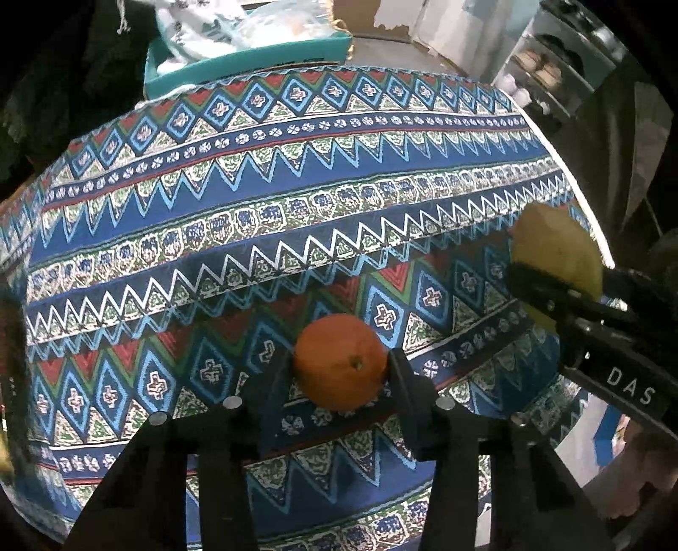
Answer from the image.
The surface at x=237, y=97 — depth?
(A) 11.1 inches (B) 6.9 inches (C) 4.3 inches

(B) 6.9 inches

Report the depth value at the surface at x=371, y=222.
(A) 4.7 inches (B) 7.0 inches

(B) 7.0 inches

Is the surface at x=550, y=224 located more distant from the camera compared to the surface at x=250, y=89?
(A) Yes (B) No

(B) No

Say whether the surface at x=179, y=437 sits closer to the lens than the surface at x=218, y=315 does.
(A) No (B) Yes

(B) Yes

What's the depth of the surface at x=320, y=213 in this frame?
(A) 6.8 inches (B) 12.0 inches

(A) 6.8 inches

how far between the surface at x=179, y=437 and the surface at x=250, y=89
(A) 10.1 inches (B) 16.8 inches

(A) 10.1 inches

